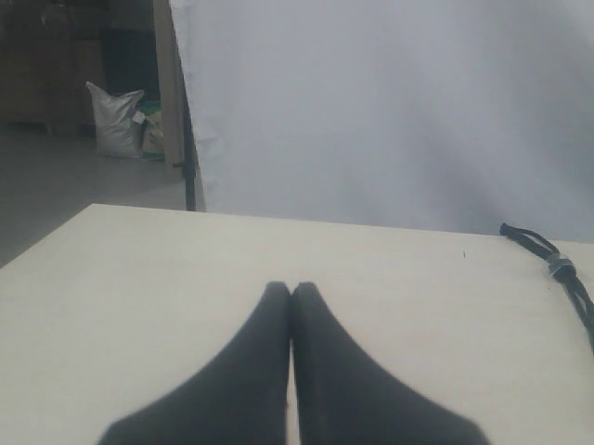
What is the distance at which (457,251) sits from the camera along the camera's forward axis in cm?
67.0

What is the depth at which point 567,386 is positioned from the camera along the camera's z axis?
0.414m

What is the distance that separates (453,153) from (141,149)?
9.434 feet

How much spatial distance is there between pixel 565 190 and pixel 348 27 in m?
0.582

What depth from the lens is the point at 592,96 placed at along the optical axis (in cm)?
92.5

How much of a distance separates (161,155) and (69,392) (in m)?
3.143

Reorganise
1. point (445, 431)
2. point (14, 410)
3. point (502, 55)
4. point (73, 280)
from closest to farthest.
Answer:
point (445, 431), point (14, 410), point (73, 280), point (502, 55)

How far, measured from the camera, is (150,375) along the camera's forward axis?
401mm

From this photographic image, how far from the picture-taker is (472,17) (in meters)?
0.900

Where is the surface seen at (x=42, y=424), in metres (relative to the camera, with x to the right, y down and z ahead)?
(-0.191, 0.168, 0.347)

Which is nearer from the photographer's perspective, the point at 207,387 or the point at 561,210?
the point at 207,387

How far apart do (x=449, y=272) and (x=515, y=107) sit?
512 mm

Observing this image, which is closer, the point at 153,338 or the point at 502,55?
the point at 153,338

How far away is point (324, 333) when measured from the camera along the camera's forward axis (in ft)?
0.290

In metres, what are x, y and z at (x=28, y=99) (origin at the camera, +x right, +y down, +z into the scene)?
(-2.130, -0.818, 3.683)

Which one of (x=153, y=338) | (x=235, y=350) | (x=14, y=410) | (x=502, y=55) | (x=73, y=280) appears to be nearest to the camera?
(x=235, y=350)

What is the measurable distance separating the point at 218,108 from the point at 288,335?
0.972 metres

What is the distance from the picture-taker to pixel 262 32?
37.27 inches

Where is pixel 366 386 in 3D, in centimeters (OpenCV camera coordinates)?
(1.1, 2.8, 6.9)

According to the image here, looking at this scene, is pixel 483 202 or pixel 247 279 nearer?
pixel 247 279

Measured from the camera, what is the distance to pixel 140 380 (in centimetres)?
39.4

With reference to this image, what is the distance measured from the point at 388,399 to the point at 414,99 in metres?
0.960

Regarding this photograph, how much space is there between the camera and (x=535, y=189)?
1002 millimetres
